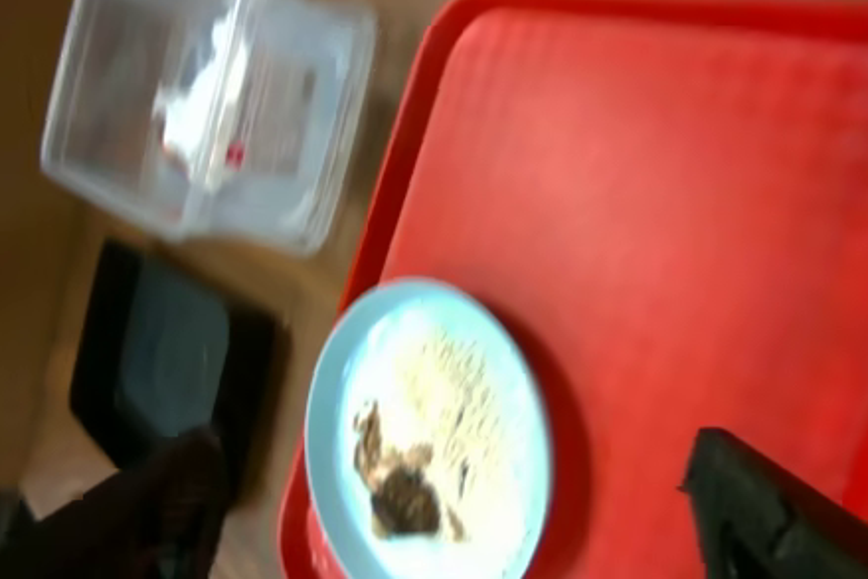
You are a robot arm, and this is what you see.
the blue bowl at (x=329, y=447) left or right of hand: left
the red tray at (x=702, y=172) along-axis distance ahead of gripper (centimetres): 20
the red tray lateral displacement from the jaws (centimetres; count right as positive): 11
